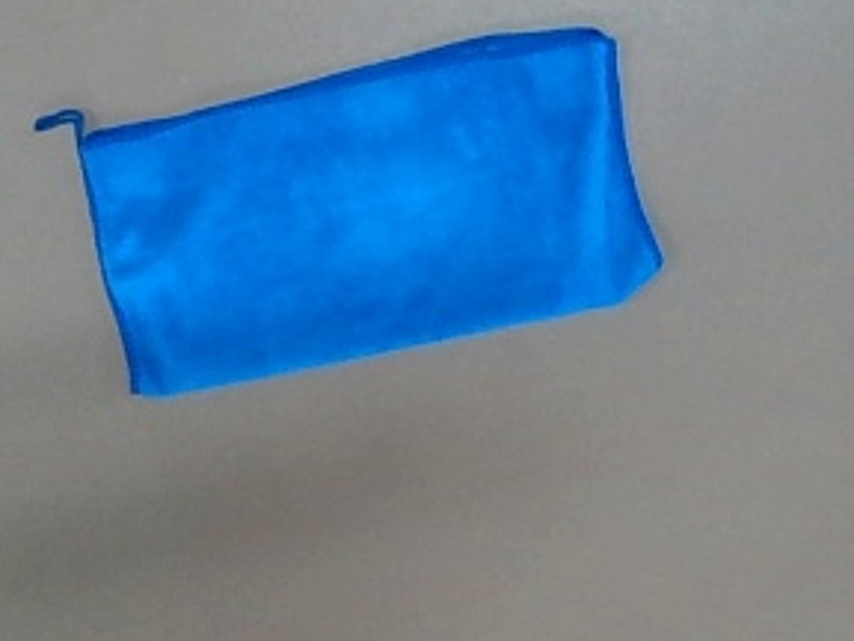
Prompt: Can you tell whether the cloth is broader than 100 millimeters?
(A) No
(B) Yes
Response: (B)

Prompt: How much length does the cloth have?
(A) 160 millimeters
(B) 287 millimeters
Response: (B)

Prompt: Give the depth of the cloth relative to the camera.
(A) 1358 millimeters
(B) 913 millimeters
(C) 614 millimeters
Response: (C)

